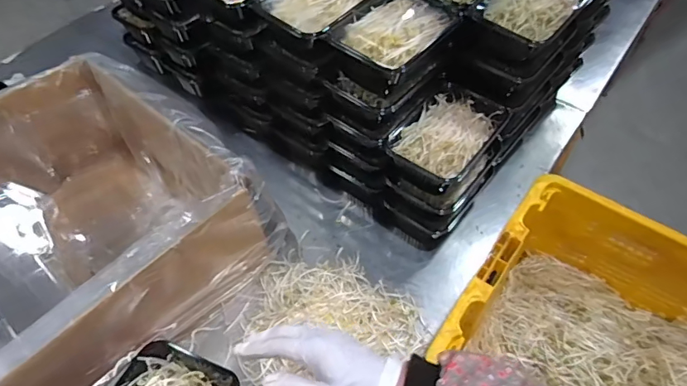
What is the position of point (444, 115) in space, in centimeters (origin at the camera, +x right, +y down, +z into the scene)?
(14.9, -11.3, 69.6)

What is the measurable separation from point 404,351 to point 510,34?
1.518 feet

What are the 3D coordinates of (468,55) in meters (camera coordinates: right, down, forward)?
(0.182, -0.198, 0.689)

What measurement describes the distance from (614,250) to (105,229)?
0.841m

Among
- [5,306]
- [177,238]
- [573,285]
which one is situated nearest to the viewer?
[177,238]

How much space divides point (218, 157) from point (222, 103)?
35.4 cm

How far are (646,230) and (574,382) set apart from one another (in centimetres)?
26.3

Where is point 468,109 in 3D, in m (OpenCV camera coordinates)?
(0.186, -0.124, 0.707)

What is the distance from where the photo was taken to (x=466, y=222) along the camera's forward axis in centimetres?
80.9

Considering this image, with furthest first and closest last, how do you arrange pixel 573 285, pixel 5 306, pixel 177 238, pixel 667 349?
pixel 573 285
pixel 667 349
pixel 5 306
pixel 177 238

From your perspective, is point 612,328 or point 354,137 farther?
point 612,328

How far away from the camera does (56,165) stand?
82.7cm

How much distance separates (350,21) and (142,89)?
343mm

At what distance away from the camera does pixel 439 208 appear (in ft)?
2.333

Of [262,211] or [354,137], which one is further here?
[354,137]

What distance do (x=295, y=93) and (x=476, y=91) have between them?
28.4 centimetres

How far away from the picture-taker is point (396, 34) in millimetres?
624

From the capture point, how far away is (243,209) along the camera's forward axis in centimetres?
63.6

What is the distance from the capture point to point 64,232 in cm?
76.9

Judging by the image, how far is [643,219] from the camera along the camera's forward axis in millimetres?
716

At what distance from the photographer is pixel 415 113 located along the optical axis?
714 mm

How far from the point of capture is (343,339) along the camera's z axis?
1.394 ft

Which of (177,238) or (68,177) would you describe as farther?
(68,177)
